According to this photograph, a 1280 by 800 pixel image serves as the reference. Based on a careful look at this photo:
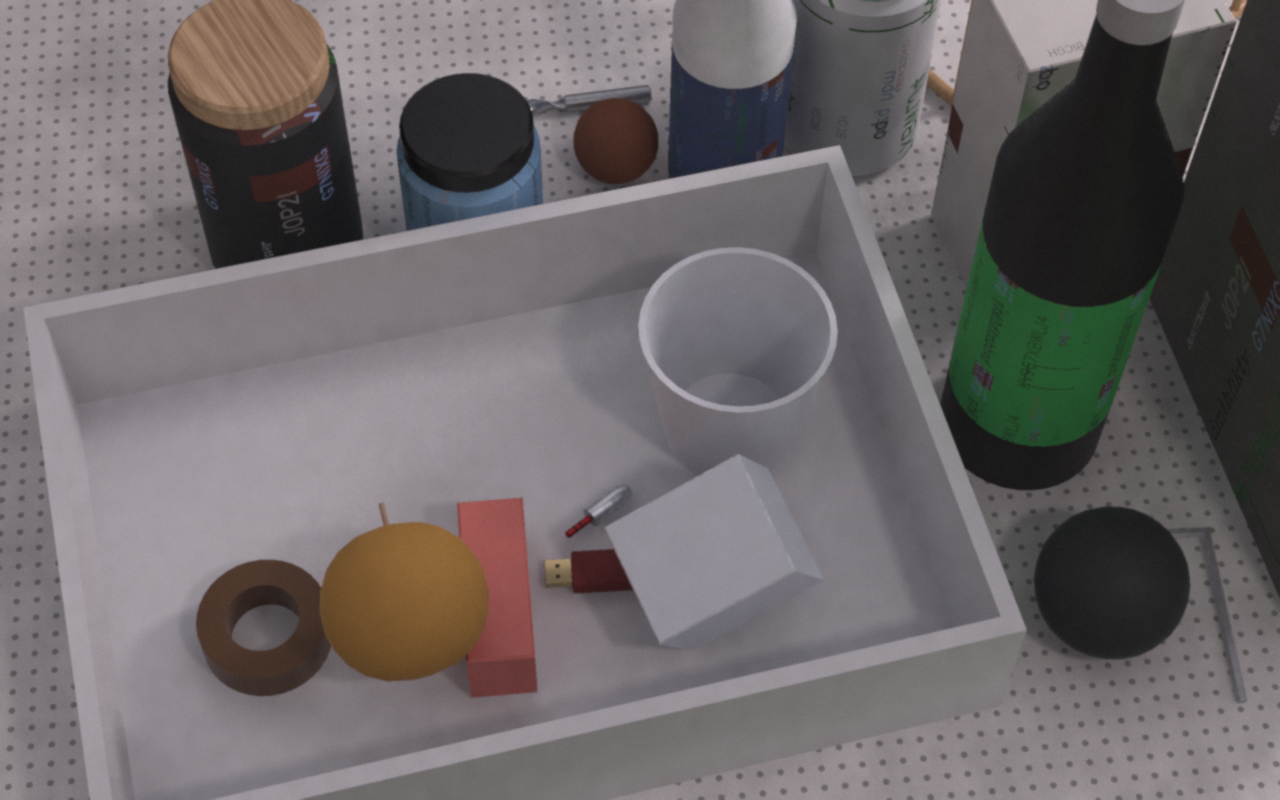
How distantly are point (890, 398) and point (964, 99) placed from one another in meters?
0.14

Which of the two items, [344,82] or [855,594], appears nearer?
[855,594]

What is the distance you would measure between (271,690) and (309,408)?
148 mm

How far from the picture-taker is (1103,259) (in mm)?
890

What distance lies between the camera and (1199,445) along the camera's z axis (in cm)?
105.9

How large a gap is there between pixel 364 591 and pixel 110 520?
0.18m

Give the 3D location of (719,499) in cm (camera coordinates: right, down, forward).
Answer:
(3.3, 4.2, 94.8)

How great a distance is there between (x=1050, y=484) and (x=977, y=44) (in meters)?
0.20

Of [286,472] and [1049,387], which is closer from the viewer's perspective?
[1049,387]

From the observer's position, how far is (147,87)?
45.99 inches

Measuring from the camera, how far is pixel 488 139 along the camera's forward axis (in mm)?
1023

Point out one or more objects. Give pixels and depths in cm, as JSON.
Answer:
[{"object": "jar", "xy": [263, 130], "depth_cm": 98.8}, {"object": "box", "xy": [713, 554], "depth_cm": 94.5}]

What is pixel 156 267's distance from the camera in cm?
110.8

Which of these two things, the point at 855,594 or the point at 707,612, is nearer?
the point at 707,612

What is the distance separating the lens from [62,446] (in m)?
0.97

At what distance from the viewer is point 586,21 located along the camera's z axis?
1195 mm

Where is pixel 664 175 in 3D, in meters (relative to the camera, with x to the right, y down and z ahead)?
(0.012, -0.114, 1.141)

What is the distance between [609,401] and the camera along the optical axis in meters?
1.06
